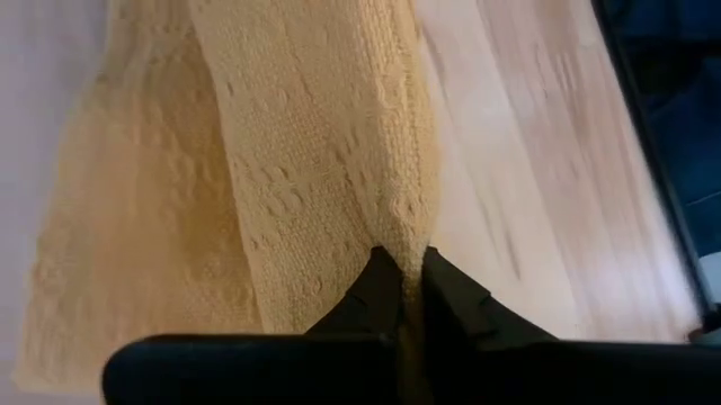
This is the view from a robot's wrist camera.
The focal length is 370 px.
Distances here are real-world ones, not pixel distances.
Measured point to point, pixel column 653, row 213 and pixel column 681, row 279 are five centimetres apart.
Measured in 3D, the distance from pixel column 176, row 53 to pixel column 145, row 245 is nine centimetres.
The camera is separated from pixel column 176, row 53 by seventeen centimetres.
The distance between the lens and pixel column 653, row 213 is twenty-six centimetres.
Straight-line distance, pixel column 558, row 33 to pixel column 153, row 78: twenty-six centimetres.
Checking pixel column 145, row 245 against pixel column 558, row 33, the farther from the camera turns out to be pixel column 558, row 33.
